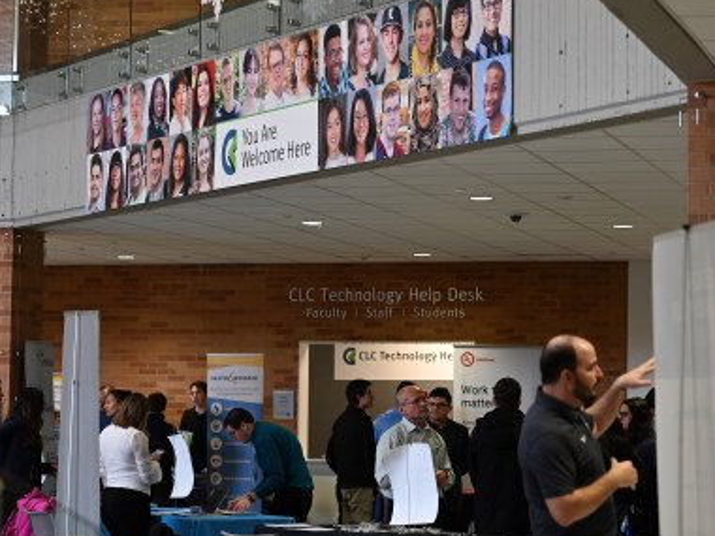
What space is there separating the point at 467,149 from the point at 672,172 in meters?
2.11

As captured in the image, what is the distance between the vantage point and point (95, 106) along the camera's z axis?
16.8 metres

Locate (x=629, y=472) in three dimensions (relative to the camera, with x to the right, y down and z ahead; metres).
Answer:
(0.98, 0.74, 6.71)

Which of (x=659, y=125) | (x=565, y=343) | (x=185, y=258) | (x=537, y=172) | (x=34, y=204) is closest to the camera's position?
(x=565, y=343)

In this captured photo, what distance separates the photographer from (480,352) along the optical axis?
21461 millimetres

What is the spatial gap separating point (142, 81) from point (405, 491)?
5.09 m

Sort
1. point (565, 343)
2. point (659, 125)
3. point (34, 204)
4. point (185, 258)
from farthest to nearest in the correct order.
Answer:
point (185, 258) > point (34, 204) > point (659, 125) > point (565, 343)

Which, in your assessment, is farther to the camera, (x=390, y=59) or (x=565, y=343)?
(x=390, y=59)

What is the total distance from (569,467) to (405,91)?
585cm

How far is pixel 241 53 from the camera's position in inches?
570

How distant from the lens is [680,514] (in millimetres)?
5825

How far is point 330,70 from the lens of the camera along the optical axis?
13220 millimetres

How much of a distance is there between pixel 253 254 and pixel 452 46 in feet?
35.0

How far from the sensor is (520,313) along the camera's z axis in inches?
892

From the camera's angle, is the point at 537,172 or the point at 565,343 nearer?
the point at 565,343

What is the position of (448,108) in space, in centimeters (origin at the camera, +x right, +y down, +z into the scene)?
(58, -102, 1187)

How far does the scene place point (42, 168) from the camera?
17604 mm

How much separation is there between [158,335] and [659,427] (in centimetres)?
1870

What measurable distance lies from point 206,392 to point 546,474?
12.6 m

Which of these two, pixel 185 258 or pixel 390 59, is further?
pixel 185 258

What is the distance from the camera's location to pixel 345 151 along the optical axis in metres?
13.0

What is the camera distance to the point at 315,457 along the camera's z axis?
2288 cm

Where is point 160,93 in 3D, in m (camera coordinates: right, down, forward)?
(-1.66, -1.47, 15.74)
